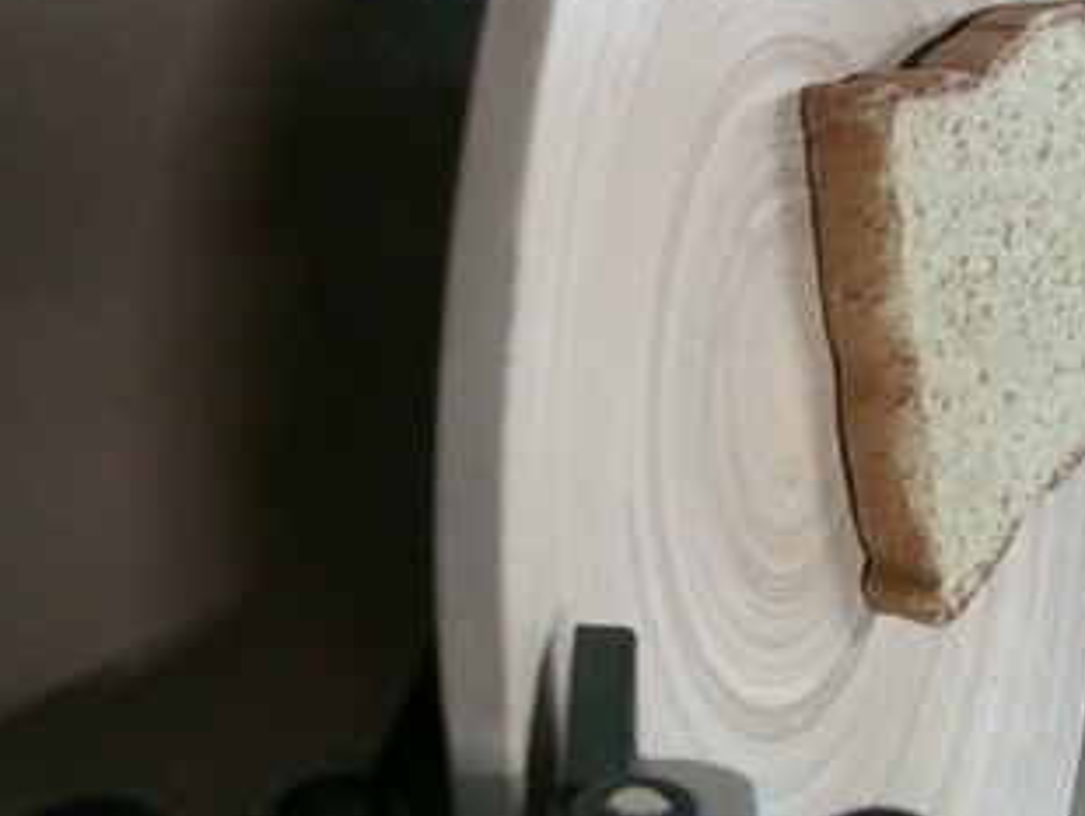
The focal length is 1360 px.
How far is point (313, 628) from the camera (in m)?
0.176
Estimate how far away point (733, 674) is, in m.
0.231
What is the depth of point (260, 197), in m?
0.168
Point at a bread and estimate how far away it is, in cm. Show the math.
Pixel: (999, 183)
Endpoints: (980, 16), (1036, 507)
Apparent size = sqrt((1036 - 980)^2 + (507 - 16)^2) = 494 px
Physical size ≈ 11.0 cm
Distance from the camera = focal length * physical size / apparent size = 1360 * 11.0 / 494 = 30.3 cm
